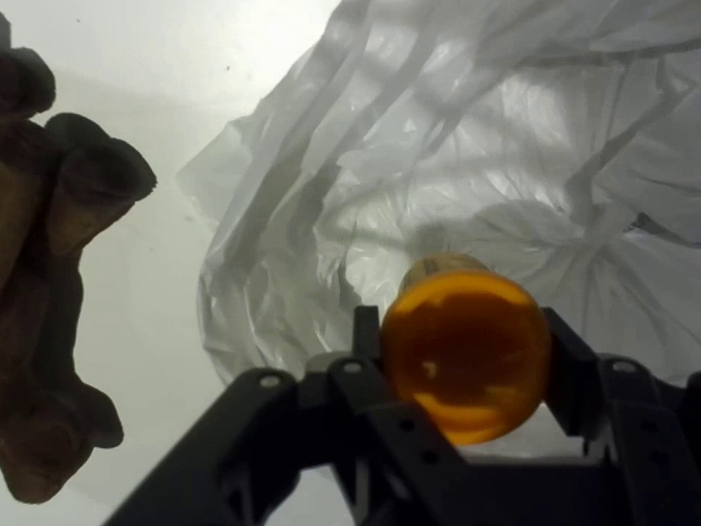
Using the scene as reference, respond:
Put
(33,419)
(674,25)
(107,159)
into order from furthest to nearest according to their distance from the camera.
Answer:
(33,419), (107,159), (674,25)

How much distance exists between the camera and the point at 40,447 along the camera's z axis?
0.273m

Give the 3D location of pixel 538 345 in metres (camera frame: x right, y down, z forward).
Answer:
(0.050, 0.022, 0.142)

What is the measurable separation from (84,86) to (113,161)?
1.45 inches

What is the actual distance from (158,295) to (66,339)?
0.204 ft

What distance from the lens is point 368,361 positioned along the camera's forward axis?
127 mm

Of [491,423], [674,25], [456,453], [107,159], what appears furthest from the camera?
[107,159]

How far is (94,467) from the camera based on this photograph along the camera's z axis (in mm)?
337

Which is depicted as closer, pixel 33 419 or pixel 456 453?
pixel 456 453

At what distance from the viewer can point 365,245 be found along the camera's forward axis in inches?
9.05

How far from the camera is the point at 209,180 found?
0.823ft

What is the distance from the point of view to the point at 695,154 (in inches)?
8.30

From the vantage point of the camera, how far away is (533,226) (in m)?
0.228

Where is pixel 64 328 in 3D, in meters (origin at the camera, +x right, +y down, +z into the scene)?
(-0.154, 0.035, 0.290)

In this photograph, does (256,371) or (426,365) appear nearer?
(256,371)

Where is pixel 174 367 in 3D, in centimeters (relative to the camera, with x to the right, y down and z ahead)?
(-9.7, 5.8, 29.7)

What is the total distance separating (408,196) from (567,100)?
7.2 cm

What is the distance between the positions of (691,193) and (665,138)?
25mm

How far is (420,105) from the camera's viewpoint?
19.5 centimetres

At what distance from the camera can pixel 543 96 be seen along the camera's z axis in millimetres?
208

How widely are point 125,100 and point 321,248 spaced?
11.2 cm

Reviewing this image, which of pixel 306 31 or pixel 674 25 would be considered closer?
pixel 674 25

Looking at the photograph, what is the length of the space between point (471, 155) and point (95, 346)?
226mm
